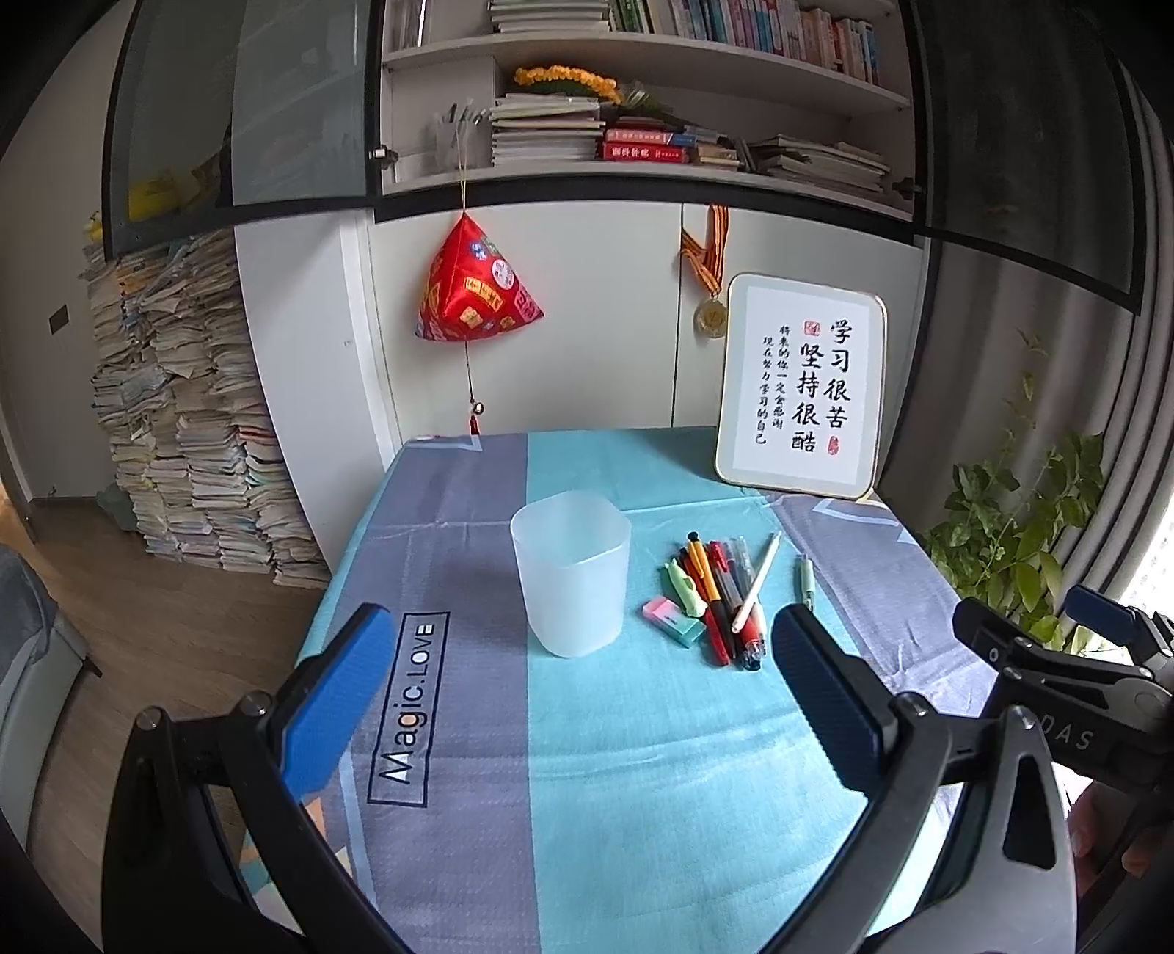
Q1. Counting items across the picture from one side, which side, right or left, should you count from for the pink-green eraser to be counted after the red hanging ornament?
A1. left

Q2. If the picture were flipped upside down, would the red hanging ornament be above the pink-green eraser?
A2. no

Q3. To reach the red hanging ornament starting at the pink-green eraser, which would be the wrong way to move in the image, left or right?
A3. right

